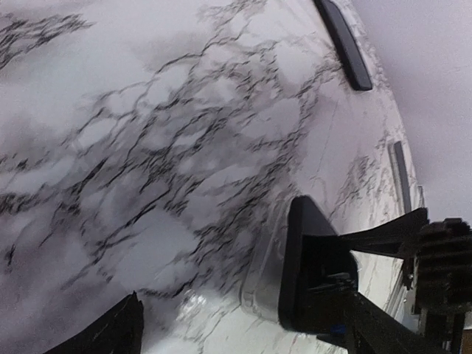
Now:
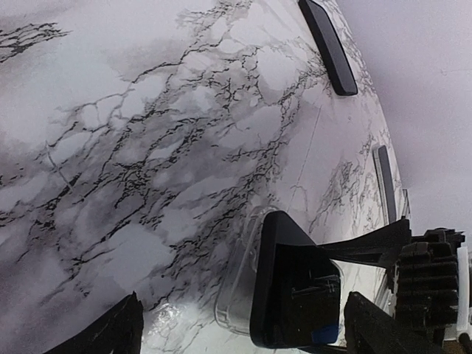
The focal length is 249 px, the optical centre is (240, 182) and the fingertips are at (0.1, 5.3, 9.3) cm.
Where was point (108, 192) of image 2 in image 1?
[134, 177]
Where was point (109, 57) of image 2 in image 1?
[134, 48]
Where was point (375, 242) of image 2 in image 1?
[394, 231]
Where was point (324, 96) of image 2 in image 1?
[341, 90]
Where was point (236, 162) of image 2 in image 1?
[258, 152]
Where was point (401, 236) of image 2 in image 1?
[419, 224]
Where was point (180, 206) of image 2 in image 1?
[204, 193]
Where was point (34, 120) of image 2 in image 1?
[60, 106]
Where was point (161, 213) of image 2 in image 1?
[186, 199]
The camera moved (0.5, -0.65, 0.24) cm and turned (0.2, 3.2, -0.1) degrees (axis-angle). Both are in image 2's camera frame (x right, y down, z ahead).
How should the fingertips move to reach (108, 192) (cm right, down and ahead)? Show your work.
In image 1: (134, 177)
Lens distortion: too large to triangulate
Estimated depth ≈ 10.0 cm
Right of the camera ≈ -5.8 cm
Down from the camera ≈ 0.4 cm
From the fingertips = (right, down, depth) - fingertips = (-5.8, 0.4, 10.0) - (0.1, 5.3, 9.3) = (-5.9, -4.9, 0.7) cm
If I closed now, would that point be between the fingertips? no
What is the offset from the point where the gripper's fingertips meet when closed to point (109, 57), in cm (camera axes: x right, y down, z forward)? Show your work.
In image 1: (134, 48)
Lens distortion: large, but it mostly cancels out here
Without the rotation = (134, 48) rotated by (-0.2, -3.2, 0.1) degrees = (118, 45)
Parallax in y = 45 - 57 = -12 px
Pixels from centre = 45 - 182 = -137 px
Depth = (focal length * move down - pixels from centre * move ahead) / parallax = (249 * (-0.65) - (-137) * 0.24) / (-12) = (-161.85 - (-32.88)) / (-12) = -128.97 / (-12) = 10.7 cm
Right of the camera ≈ -6.8 cm
Down from the camera ≈ -6.5 cm
From the fingertips = (right, down, depth) - fingertips = (-6.8, -6.5, 10.7) - (0.1, 5.3, 9.3) = (-6.9, -11.8, 1.4) cm
If I closed now, would that point be between the fingertips? no
